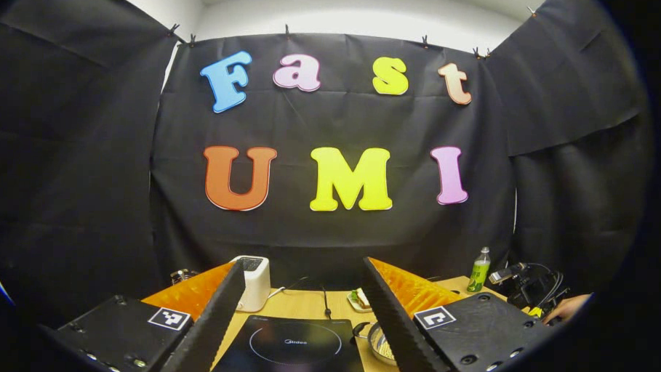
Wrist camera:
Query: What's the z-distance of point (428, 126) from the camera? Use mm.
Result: 995 millimetres
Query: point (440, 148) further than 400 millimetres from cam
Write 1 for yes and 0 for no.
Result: 1
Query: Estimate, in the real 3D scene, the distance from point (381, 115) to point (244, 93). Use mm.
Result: 643 millimetres
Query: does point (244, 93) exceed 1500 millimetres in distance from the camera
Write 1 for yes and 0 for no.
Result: 0
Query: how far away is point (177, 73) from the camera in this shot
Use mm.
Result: 867 millimetres
